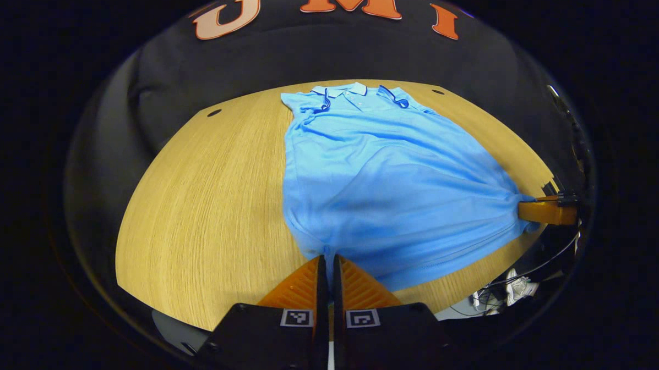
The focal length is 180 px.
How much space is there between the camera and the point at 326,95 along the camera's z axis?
0.401 meters

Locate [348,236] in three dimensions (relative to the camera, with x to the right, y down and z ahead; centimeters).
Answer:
(1.7, 5.2, 15.2)

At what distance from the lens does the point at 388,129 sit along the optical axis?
264mm

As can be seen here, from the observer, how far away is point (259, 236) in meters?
0.162

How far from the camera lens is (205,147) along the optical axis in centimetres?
30.2

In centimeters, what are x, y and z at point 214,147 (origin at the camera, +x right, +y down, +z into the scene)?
(-22.9, -8.9, 29.4)

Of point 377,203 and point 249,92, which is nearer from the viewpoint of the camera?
point 377,203

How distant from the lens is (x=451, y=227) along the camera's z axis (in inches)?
5.54

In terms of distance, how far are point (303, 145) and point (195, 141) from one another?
320 millimetres

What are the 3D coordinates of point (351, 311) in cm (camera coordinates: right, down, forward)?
(1.0, 6.7, 6.1)

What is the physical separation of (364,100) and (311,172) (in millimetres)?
294

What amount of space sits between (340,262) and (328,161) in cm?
14.2

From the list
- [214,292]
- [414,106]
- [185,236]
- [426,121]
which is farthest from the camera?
[414,106]

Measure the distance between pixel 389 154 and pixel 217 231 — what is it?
23.8 cm

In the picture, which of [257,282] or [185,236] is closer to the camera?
[257,282]

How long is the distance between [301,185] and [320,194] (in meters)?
0.026

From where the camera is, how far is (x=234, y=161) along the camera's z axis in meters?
0.252

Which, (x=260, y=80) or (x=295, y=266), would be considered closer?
(x=295, y=266)

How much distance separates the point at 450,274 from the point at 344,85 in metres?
0.580

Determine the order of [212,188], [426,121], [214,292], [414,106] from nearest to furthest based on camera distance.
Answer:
[214,292], [212,188], [426,121], [414,106]

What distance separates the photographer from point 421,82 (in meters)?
0.585

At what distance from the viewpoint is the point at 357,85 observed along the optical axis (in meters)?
0.452

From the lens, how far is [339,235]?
0.154m
